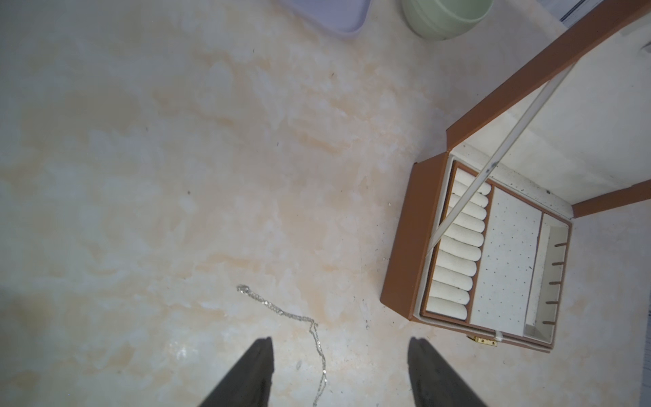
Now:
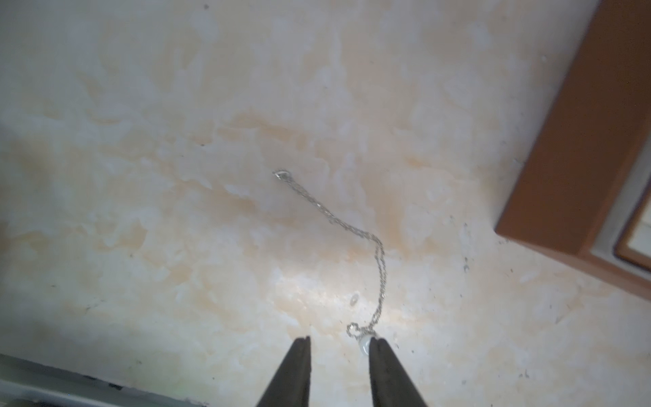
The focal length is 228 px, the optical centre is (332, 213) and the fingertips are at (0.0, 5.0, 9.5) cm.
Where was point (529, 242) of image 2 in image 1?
[393, 309]
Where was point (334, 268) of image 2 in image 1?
[283, 346]
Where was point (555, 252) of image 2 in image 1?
[401, 315]
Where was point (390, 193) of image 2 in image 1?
[316, 289]
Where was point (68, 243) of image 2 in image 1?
[59, 374]
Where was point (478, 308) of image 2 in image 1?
[378, 350]
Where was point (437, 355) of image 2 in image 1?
[358, 391]
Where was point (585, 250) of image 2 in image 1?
[410, 315]
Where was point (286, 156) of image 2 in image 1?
[246, 277]
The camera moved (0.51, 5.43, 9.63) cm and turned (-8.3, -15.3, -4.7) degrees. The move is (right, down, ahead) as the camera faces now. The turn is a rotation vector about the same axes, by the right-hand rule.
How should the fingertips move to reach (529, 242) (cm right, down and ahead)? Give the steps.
Match in image 1: (393, 309)
Lens distortion: small
Corrected for the turn = (393, 309) rotated by (8.3, 15.3, 4.7) degrees = (452, 287)
Parallax in x = 452 - 529 = -77 px
Pixels from centre = 452 - 332 = 120 px
Depth = (focal length * move right - pixels from centre * move ahead) / parallax = (228 * 0.51 - 120 * 9.63) / (-77) = (116.28 - 1155.6) / (-77) = -1039.32 / (-77) = 13.5 cm
Right of the camera = (x - centre x) * depth / focal length = (529 - 332) * 13.5 / 228 = 11.7 cm
Down from the camera = (y - centre y) * depth / focal length = (242 - 213) * 13.5 / 228 = 1.7 cm
Offset = (right, down, depth) - fingertips = (11.7, 1.7, 13.5) - (0.0, 5.0, 9.5) = (11.7, -3.3, 4.0) cm
Between the fingers? no
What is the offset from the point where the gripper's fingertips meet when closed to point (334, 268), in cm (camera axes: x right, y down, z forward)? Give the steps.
Match in image 1: (283, 346)
Lens distortion: small, but non-square pixels can throw off triangulation
Depth ~ 16.1 cm
Right of the camera ~ 0.1 cm
Down from the camera ~ 3.6 cm
Offset = (right, down, depth) - fingertips = (0.1, 3.6, 16.1) - (0.0, 5.0, 9.5) = (0.1, -1.4, 6.6) cm
Between the fingers? no
